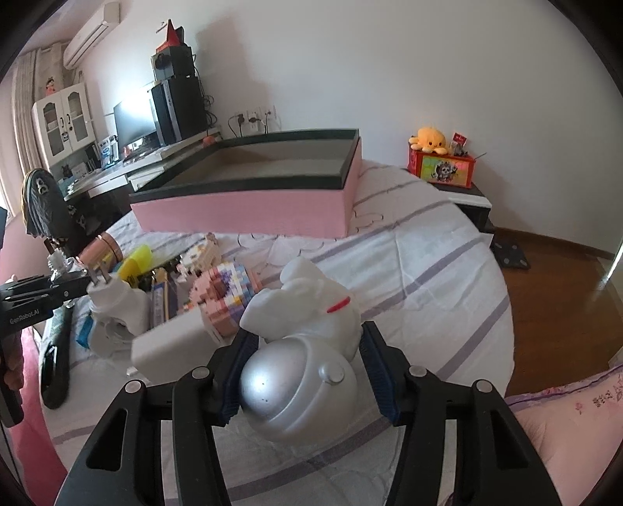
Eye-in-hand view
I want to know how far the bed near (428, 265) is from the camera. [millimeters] 168 millimetres
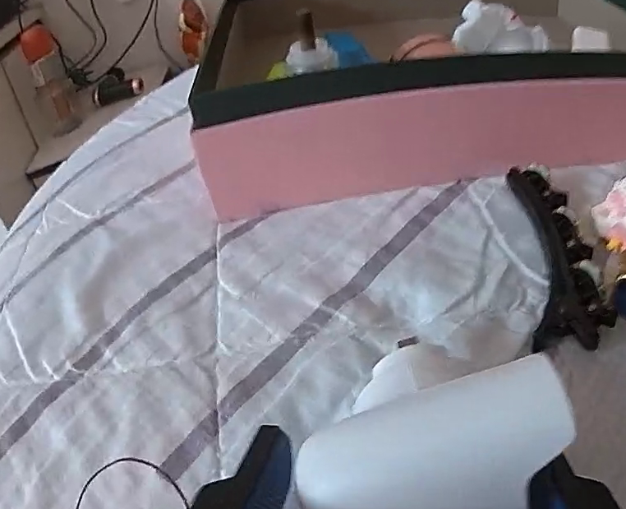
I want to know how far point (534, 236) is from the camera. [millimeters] 180 millimetres
